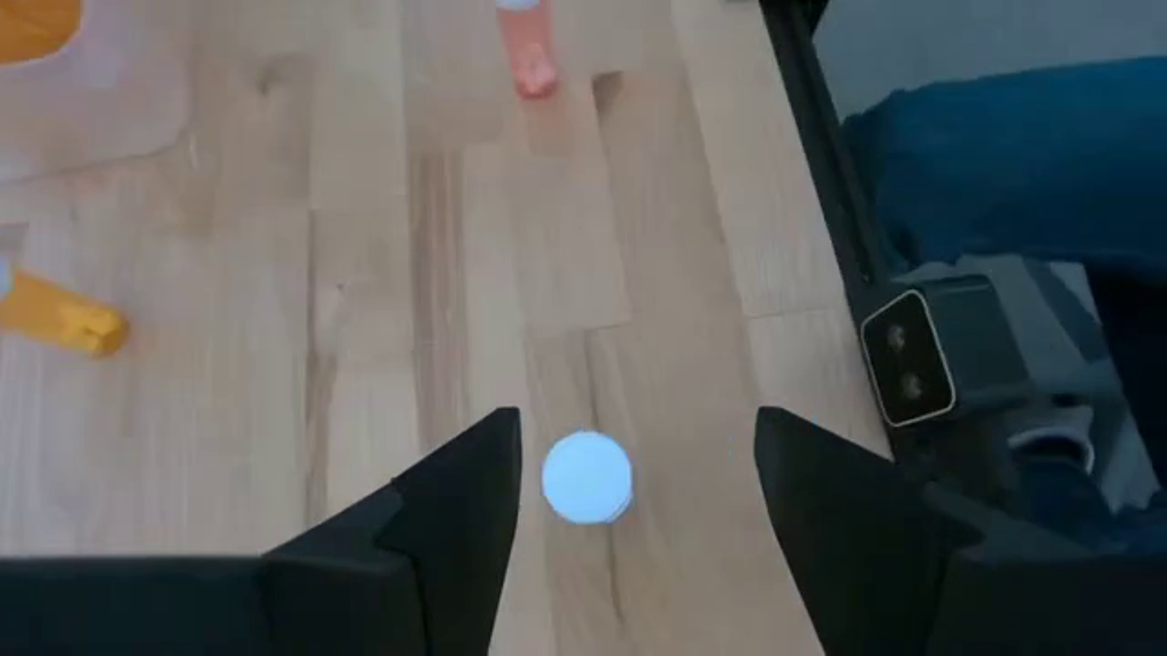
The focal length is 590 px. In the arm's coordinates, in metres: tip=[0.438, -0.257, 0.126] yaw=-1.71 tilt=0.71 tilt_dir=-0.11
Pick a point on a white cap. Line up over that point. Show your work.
White cap: pixel (586, 465)
Going straight down, the gripper lands at: (630, 479)
Offset right in the image ≈ -0.012 m
Offset up in the image ≈ 0.003 m
Image right, in the arm's axes = (cos(yaw), sin(yaw)) = (cos(-1.71), sin(-1.71)) = (-0.139, -0.990)
Image up, in the arm's axes = (-sin(yaw), cos(yaw)) = (0.990, -0.139)
Move = offset right × image right + offset up × image up = -0.012 × (-0.139, -0.990) + 0.003 × (0.990, -0.139) = (0.005, 0.011) m
New position = tip + move = (0.438, -0.257) + (0.005, 0.011) = (0.443, -0.246) m
Length of the move = √(0.005² + 0.011²) = 0.012 m
Already lined up (within 0.02 m)? 0.012 < 0.02, so yes
